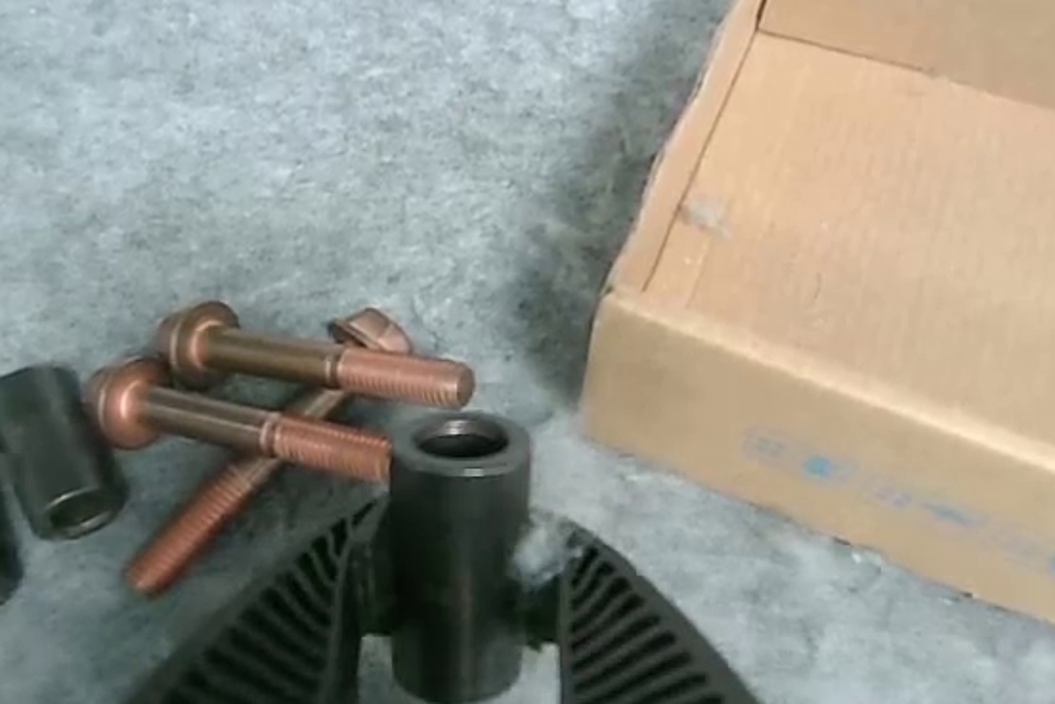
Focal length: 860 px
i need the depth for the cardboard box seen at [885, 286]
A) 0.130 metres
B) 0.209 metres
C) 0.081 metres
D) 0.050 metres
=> B
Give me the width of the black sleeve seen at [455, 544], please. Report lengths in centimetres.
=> 1.9 centimetres
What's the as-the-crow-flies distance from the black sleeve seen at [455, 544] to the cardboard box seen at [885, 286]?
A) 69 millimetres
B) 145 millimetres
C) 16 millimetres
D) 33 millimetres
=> B
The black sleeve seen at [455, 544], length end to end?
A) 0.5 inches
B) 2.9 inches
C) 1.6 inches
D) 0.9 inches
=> C
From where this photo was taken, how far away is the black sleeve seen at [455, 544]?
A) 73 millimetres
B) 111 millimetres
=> B
